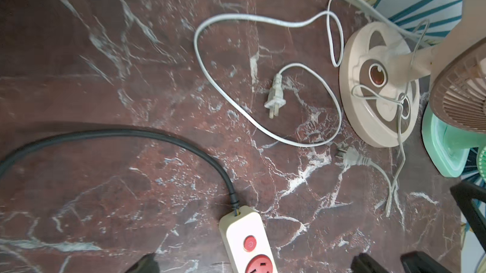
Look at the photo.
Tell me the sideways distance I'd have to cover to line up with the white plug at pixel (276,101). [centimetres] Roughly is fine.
3 cm to the right
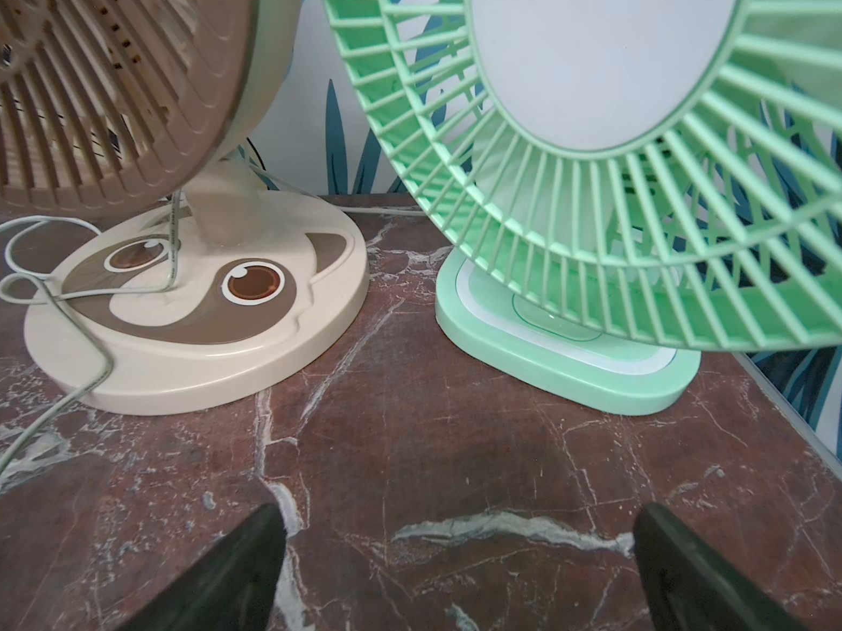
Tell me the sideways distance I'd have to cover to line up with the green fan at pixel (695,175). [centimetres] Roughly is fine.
6 cm to the right
